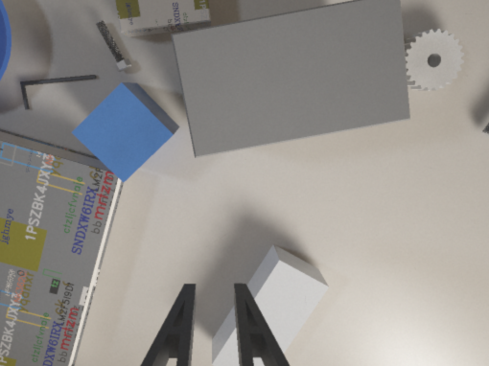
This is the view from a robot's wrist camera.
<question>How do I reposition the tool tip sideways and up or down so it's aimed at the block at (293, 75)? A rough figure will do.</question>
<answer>Correction is 4 cm to the right and 9 cm up.</answer>
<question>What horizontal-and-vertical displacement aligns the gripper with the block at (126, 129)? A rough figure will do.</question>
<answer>Needs 5 cm to the left and 5 cm up to point at the block at (126, 129).</answer>
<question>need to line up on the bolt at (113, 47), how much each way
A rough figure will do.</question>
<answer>Shift it 7 cm to the left and 10 cm up.</answer>
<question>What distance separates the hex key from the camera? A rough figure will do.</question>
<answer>The camera is 24 cm from the hex key.</answer>
